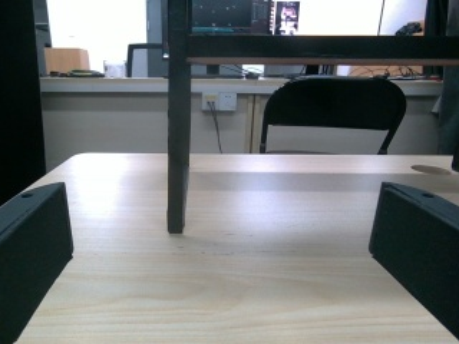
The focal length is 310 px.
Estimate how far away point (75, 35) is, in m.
3.486
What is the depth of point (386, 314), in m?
0.199
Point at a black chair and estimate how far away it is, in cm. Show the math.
Position in the image: (333, 115)
Edge pixels: (265, 114), (404, 115)
Size in pixels = √((404 - 265)² + (115 - 114)²) = 139 px
Actual size ≈ 42.2 cm
Distance = focal length · actual size / size in pixels = 310 · 42.2 / 139 = 94.1 cm
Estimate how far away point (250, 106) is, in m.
1.423
